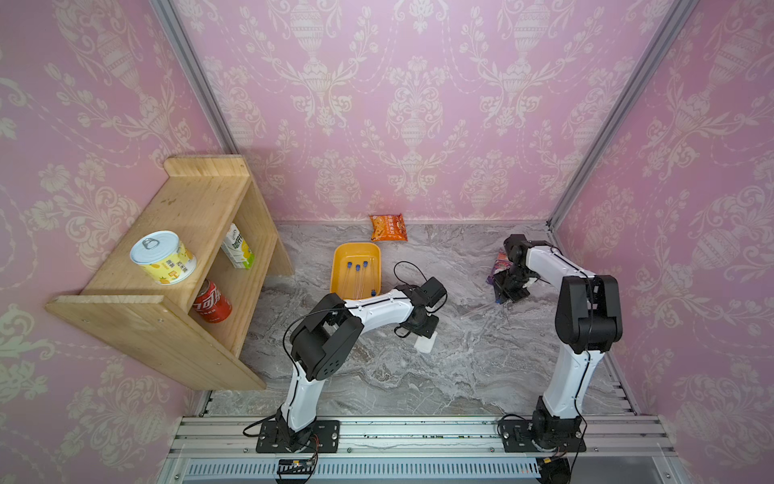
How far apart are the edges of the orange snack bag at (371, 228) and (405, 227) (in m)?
0.139
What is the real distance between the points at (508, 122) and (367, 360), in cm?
84.8
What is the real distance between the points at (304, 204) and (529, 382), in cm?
98.9
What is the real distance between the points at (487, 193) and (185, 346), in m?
1.036
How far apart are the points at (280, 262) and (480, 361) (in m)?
0.709
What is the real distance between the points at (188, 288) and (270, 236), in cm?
38.5
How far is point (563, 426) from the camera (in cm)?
65.0
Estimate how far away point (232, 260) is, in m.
0.797
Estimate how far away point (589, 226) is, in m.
1.054
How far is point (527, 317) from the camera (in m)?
0.965
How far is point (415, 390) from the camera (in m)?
0.826
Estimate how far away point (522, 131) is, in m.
0.959
